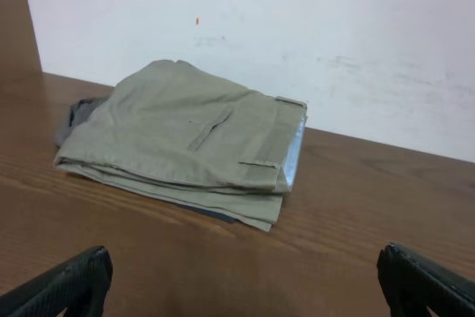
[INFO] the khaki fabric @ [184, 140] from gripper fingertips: 285 mm
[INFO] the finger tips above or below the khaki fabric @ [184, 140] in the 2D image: below
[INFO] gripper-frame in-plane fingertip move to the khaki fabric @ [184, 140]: 78 mm to the left, 67 mm down
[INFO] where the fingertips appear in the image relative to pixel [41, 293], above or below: above
